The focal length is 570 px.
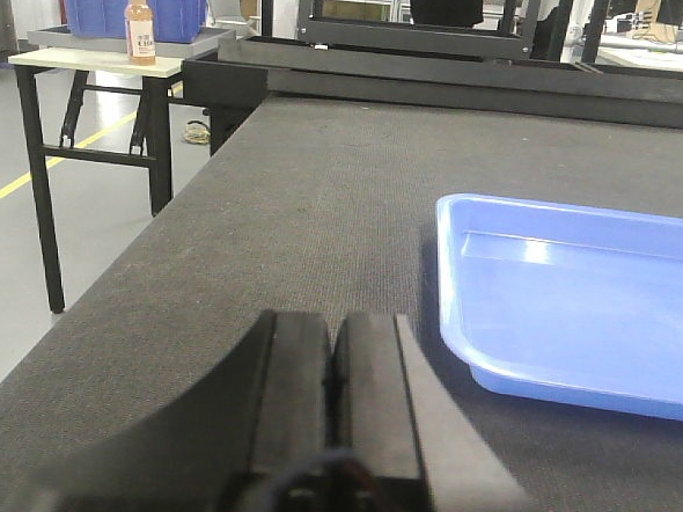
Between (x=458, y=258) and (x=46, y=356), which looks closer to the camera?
(x=46, y=356)

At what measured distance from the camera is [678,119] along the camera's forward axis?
1023 mm

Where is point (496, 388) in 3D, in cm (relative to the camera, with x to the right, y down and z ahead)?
(8.5, 7.3, 32.4)

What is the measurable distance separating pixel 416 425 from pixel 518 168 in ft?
2.25

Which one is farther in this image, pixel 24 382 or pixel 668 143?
pixel 668 143

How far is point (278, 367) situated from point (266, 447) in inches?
0.76

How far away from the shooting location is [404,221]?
0.53 m

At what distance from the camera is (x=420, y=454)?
0.251 ft

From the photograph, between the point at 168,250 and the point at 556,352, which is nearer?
the point at 556,352

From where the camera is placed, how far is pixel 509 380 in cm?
30.7

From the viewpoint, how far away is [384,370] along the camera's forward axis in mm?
96

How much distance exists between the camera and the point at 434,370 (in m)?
0.35

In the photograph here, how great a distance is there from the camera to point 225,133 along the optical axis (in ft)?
4.69

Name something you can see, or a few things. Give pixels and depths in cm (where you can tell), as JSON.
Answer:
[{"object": "dark-blue bin", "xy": [177, 9], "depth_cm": 134.6}, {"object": "blue tray", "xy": [578, 307], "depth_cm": 42.4}, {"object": "side table", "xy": [97, 64]}]

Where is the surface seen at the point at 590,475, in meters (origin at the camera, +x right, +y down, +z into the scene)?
(0.119, 0.105, 0.286)

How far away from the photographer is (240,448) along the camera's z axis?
0.07 m

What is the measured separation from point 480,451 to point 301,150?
676 mm

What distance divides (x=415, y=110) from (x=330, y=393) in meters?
0.92
